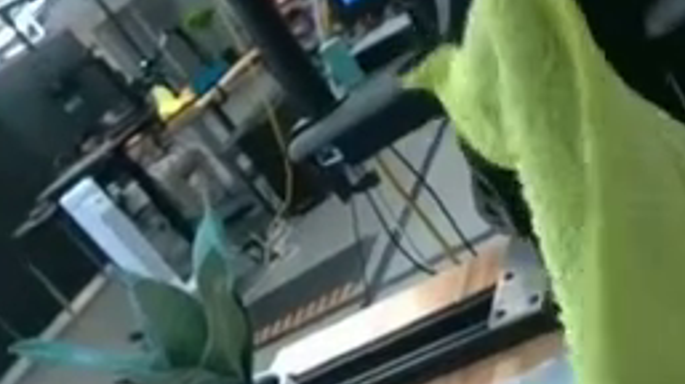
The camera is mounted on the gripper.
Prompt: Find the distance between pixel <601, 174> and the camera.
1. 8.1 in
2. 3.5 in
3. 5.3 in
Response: 3

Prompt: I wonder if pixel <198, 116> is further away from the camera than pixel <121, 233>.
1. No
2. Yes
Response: 2

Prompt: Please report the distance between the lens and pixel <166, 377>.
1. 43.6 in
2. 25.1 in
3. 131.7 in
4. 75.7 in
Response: 2

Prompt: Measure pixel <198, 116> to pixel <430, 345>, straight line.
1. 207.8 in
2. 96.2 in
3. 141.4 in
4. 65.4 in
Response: 3

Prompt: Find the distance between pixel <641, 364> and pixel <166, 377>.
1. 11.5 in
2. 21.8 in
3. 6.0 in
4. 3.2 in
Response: 2

